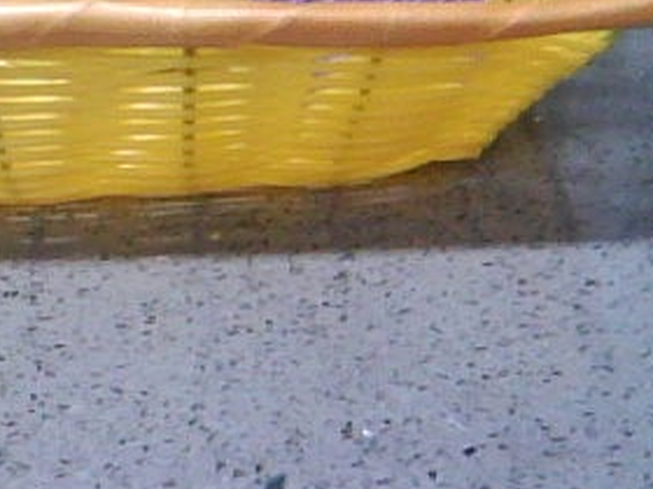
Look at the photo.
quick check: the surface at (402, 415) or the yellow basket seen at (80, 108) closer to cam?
The surface at (402, 415)

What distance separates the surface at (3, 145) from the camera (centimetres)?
28.5 centimeters

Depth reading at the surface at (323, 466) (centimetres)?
21.8 centimeters

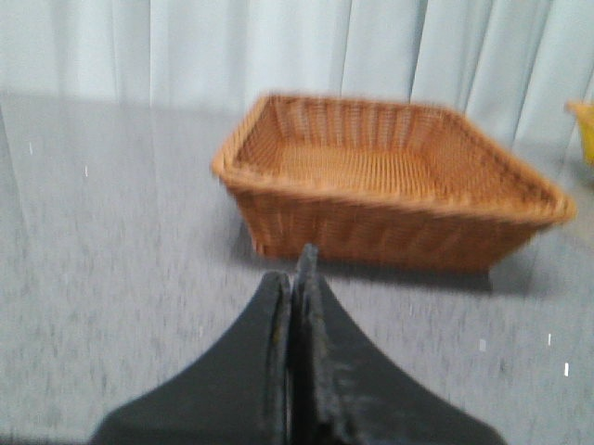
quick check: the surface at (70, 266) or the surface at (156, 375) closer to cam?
The surface at (156, 375)

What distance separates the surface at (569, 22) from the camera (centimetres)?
70.2 centimeters

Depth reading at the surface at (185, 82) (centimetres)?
74.2 centimeters

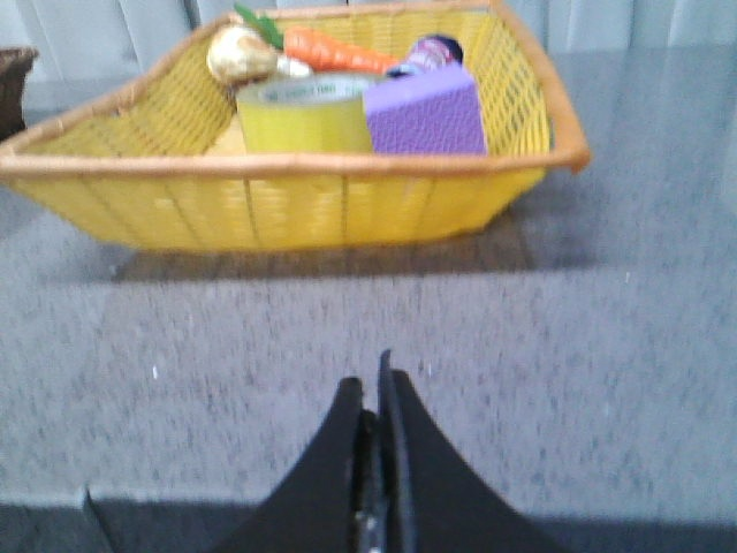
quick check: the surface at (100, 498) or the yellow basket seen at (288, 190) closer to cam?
The surface at (100, 498)

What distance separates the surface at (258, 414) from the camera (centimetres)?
21.6 centimeters

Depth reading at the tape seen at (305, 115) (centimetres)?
34.7 centimeters

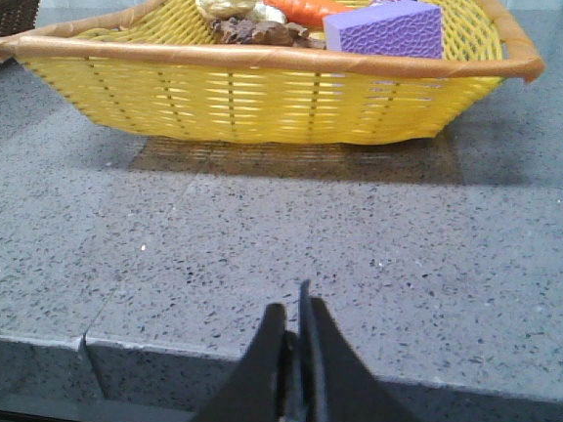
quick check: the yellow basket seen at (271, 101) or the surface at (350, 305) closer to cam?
The surface at (350, 305)

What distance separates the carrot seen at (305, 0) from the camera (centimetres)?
52.7 centimeters

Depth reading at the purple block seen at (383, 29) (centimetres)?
27.8 centimeters

